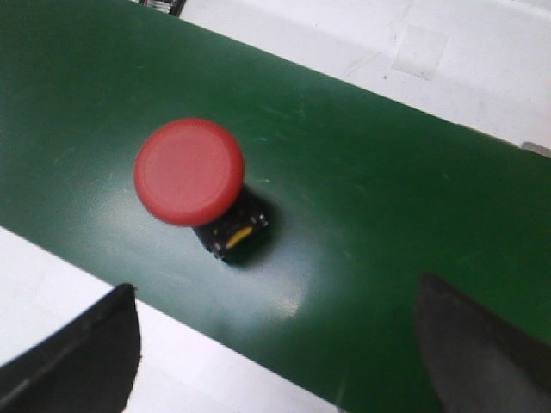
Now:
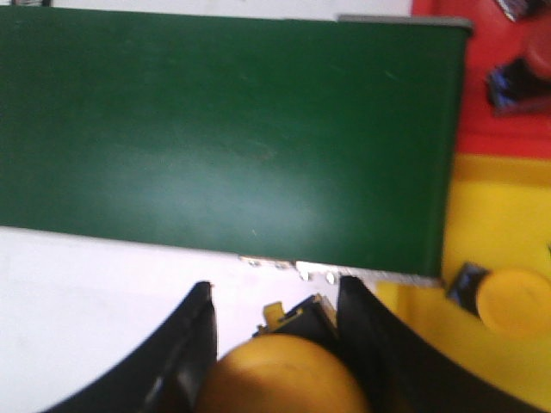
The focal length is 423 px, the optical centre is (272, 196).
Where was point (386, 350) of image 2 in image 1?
on the gripper
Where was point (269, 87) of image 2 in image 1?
[433, 205]
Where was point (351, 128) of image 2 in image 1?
[525, 292]
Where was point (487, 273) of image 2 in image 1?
out of view
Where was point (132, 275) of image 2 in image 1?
[173, 349]
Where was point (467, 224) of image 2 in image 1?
out of view
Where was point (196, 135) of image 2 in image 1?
[329, 232]
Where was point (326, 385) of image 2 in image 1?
moved
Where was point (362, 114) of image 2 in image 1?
[543, 280]
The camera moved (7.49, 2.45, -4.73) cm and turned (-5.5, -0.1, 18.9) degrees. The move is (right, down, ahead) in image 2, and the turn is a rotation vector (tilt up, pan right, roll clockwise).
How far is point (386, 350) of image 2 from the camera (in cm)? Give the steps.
Match in image 1: it moves with the camera, so can't triangulate
Depth ≈ 7.7 cm
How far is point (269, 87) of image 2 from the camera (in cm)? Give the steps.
Match in image 1: (433, 205)
Lens distortion: small
With the camera's turn undone = (433, 205) rotated by (5.5, 0.1, -18.9) degrees = (423, 112)
Parallax in x = 423 - 269 = 154 px
Pixels from centre = 423 - 272 = 151 px
Depth = (focal length * move right - pixels from centre * move ahead) / parallax = (423 * 7.49 - 151 * (-4.73)) / 154 = (3168.27 - (-714.23)) / 154 = 3882.5 / 154 = 25.2 cm
